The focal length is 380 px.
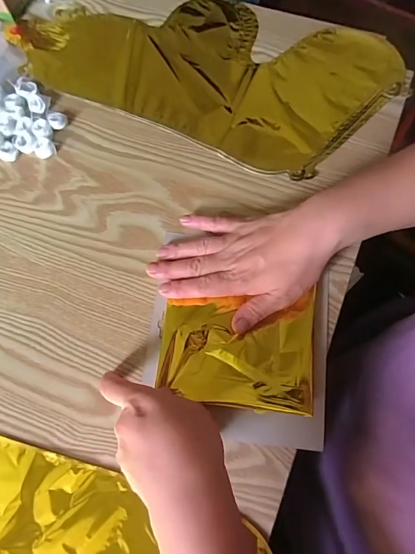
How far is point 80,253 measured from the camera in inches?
15.34

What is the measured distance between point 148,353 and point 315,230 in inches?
7.27

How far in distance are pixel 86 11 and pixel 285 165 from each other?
0.33m

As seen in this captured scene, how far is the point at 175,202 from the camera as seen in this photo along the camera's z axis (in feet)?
1.34

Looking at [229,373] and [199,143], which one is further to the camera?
[199,143]

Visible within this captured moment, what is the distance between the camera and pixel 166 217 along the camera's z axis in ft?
1.31

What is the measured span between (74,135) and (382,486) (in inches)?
17.63

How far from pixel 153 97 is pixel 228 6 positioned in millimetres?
163

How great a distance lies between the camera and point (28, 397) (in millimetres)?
340

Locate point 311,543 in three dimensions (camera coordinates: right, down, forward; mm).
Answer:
(115, 294, 388)

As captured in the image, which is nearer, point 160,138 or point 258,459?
point 258,459

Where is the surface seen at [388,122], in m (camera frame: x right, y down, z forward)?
(0.200, -0.168, 0.432)

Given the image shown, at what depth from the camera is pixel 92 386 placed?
13.42 inches

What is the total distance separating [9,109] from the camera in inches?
17.73

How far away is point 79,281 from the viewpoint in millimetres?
379

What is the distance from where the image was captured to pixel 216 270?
355mm

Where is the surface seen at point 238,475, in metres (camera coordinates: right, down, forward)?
(0.026, 0.168, 0.305)

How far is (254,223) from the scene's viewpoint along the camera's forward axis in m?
0.36

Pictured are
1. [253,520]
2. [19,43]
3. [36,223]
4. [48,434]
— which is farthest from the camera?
[19,43]

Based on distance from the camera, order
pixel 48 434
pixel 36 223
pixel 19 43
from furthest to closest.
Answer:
pixel 19 43
pixel 36 223
pixel 48 434

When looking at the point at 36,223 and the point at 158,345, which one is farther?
the point at 36,223

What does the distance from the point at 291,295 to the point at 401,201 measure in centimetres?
12.0

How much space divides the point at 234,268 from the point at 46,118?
10.77 inches
